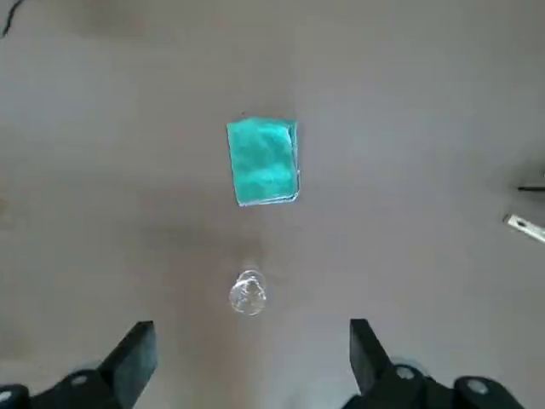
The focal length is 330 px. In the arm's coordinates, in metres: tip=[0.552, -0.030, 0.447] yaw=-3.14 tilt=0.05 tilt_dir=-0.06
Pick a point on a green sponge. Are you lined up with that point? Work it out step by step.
Green sponge: at (261, 142)
Where the gripper would land: (281, 208)
Gap right in the picture ≈ -0.033 m
Gap up in the picture ≈ 0.115 m
Picture right, in the arm's axes = (cos(yaw), sin(yaw)) = (cos(-3.14), sin(-3.14)) = (-1.000, -0.002)
Picture up, in the arm's axes = (-sin(yaw), cos(yaw)) = (0.002, -1.000)
Move = gap right · picture right + gap up · picture up = -0.033 · (-1.000, -0.002) + 0.115 · (0.002, -1.000) = (0.033, -0.115) m
New position = tip + move = (0.552, -0.030) + (0.033, -0.115) = (0.585, -0.145) m
Distance to move = √(0.033² + (-0.115)²) = 0.120 m
Lined up (within 0.02 m)? 0.120 ≥ 0.02, so no
